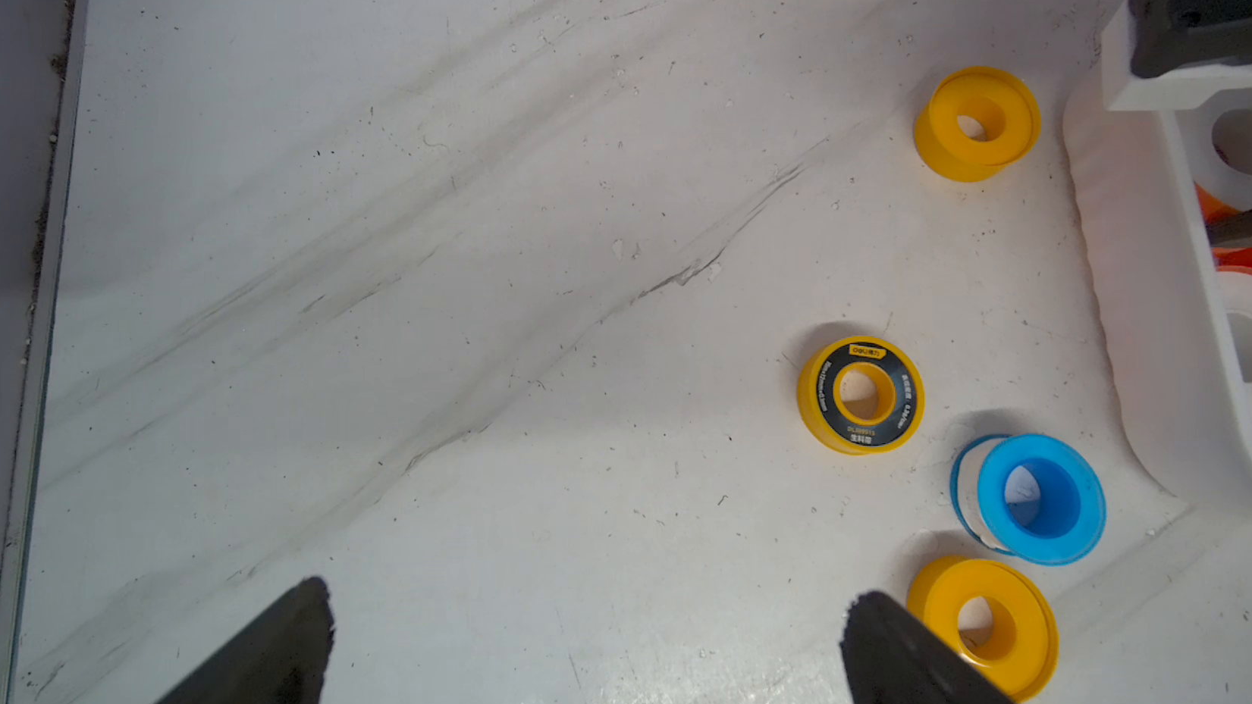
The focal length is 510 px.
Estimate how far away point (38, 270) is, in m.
0.37
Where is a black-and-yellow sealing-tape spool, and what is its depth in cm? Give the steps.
Location: (851, 434)
Endpoints: (798, 404), (922, 386)
Size in the image = sqrt((922 - 798)^2 + (404 - 386)^2) = 125 px
True size: about 5.9 cm
Distance = focal length * true size / size in the image = 510 * 5.9 / 125 = 24.1 cm
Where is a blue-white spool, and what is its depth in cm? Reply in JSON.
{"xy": [1028, 500], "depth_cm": 25.0}
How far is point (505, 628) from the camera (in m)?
0.26
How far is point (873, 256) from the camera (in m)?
0.28
